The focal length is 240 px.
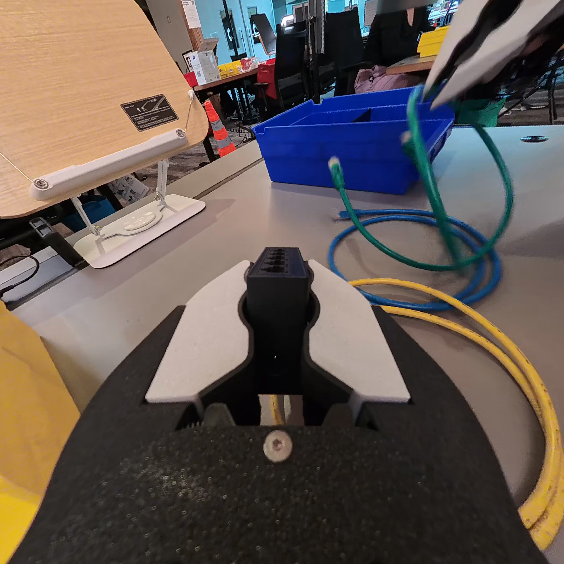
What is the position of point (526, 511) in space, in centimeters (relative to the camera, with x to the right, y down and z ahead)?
(11.9, 11.2, 11.5)

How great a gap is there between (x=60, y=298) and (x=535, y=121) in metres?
3.397

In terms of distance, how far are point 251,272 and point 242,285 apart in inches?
0.48

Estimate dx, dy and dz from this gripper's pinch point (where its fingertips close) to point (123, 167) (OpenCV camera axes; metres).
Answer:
(-0.218, -0.148, 0.184)

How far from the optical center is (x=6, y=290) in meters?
0.360

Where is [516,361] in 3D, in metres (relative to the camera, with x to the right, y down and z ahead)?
(0.157, 0.053, 0.158)

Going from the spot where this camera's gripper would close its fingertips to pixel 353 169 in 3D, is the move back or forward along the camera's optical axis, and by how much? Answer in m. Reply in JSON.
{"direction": "forward", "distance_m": 0.234}

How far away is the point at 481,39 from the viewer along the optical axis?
200mm

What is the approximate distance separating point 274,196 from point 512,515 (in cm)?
46.0

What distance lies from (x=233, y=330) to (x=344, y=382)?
0.039 meters

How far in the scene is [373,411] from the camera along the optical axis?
0.059 metres

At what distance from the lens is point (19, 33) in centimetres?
28.4

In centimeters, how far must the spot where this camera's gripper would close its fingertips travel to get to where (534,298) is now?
22.6

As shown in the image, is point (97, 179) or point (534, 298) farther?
point (97, 179)

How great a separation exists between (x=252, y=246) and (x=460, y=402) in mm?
307

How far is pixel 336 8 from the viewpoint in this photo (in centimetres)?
477.8

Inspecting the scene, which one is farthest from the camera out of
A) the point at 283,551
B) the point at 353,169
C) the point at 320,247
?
the point at 353,169

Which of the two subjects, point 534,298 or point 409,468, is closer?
point 409,468

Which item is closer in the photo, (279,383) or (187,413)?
(187,413)

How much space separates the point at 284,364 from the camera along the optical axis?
0.100 meters

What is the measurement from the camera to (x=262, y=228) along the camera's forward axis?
371 mm

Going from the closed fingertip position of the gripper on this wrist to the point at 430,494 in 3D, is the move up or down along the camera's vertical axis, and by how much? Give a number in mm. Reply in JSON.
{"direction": "down", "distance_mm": 48}

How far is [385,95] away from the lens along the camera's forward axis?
451 millimetres

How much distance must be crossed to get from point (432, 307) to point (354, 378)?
17.6 centimetres

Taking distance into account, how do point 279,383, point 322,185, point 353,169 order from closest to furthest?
1. point 279,383
2. point 353,169
3. point 322,185

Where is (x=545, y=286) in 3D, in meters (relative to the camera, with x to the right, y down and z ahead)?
(0.231, 0.004, 0.207)

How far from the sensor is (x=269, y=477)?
0.045 m
